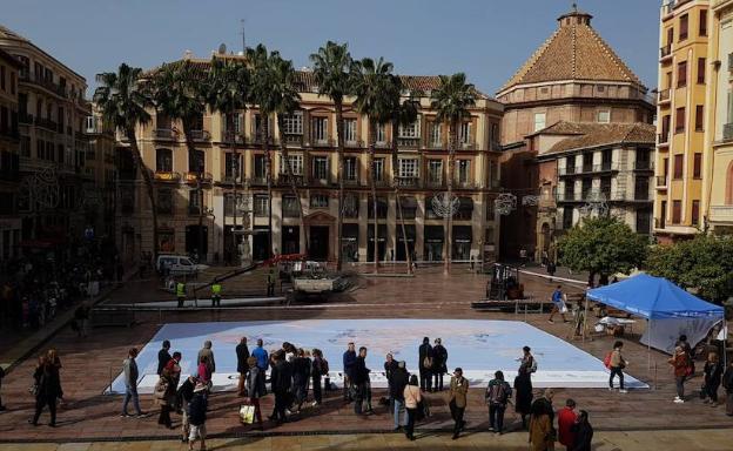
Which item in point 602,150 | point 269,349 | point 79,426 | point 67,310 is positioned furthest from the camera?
point 602,150

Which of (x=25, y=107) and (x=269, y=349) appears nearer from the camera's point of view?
(x=269, y=349)

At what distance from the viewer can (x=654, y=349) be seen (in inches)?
971

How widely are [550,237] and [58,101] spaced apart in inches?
1939

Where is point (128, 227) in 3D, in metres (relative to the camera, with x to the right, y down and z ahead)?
(-21.25, 0.16, 60.69)

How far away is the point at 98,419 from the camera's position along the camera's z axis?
1603 cm

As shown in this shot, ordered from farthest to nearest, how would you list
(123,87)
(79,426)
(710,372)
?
(123,87), (710,372), (79,426)

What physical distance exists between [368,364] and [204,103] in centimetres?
3878

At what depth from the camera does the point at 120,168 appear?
62.4 m

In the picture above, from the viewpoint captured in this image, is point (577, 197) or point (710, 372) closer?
point (710, 372)

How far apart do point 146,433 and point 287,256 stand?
1286 inches

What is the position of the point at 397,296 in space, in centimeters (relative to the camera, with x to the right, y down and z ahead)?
(181, 414, 3953)

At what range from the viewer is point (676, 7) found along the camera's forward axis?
4262 centimetres

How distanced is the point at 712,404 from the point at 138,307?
24028mm

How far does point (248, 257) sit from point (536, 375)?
36.1 metres

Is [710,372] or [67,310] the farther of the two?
[67,310]

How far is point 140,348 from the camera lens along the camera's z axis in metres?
23.9

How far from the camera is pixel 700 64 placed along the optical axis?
1587 inches

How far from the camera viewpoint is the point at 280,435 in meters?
15.2

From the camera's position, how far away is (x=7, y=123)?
161 ft

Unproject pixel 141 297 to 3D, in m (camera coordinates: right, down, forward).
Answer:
(-12.19, 3.91, 36.81)

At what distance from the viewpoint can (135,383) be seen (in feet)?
52.1

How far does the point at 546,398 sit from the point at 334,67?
42064mm
